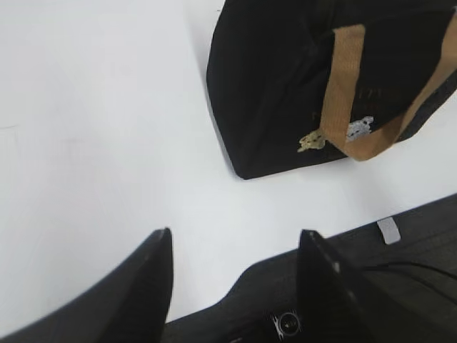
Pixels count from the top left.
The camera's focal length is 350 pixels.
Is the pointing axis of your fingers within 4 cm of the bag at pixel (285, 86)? Nope.
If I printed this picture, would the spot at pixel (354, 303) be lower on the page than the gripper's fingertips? Yep.
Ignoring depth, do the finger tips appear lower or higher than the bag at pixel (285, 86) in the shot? Lower.
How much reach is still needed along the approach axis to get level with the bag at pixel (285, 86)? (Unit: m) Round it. 0.18
